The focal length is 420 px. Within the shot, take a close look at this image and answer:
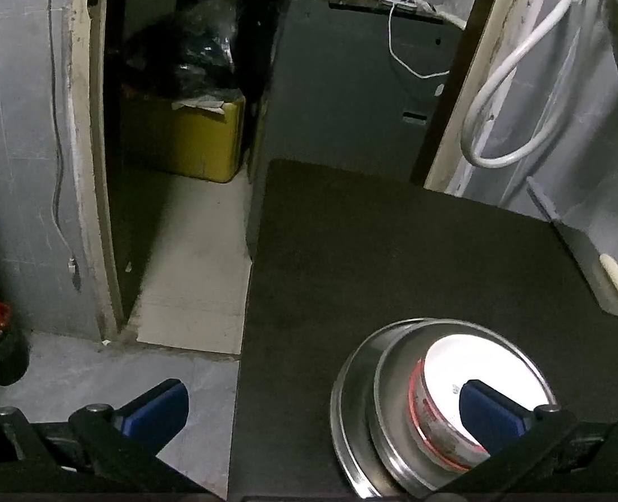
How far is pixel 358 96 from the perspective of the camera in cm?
108.0

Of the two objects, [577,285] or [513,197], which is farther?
[513,197]

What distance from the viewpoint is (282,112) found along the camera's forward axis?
3.660 ft

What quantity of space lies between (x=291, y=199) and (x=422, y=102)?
2.642ft

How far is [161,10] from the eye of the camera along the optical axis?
5.124ft

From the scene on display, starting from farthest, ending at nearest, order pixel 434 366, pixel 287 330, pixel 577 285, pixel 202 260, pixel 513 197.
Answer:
1. pixel 202 260
2. pixel 513 197
3. pixel 577 285
4. pixel 287 330
5. pixel 434 366

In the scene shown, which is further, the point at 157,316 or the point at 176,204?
the point at 176,204

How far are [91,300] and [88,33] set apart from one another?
2.221ft

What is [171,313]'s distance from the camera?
1237 millimetres

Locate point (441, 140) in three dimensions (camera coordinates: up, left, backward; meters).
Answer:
(0.230, -0.269, -0.818)

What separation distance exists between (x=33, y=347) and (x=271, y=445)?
1.134 metres

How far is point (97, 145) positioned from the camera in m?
0.767

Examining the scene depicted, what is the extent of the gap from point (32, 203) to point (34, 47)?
1.179 feet

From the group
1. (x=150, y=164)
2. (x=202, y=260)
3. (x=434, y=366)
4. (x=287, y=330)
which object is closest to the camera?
(x=434, y=366)

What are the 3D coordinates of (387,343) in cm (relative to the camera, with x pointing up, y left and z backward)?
(-6.2, -5.3, -27.5)

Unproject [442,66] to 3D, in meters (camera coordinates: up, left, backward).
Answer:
(0.505, -0.354, -1.023)

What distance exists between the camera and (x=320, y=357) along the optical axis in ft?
0.975

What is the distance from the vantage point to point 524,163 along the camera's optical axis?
0.737 m

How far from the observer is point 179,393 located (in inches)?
5.10

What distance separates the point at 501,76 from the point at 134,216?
1.379 m

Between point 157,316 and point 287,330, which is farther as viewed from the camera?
point 157,316

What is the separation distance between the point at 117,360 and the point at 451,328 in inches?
41.88

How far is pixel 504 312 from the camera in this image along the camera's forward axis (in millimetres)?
378
